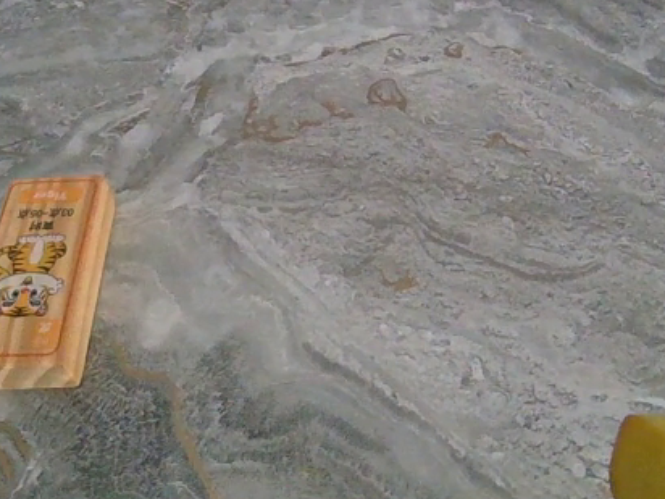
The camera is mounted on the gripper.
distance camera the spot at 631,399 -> Approx. 159 mm
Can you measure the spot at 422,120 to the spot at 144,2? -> Approx. 131 mm
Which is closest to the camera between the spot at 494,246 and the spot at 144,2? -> The spot at 494,246
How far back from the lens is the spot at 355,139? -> Approx. 208 mm
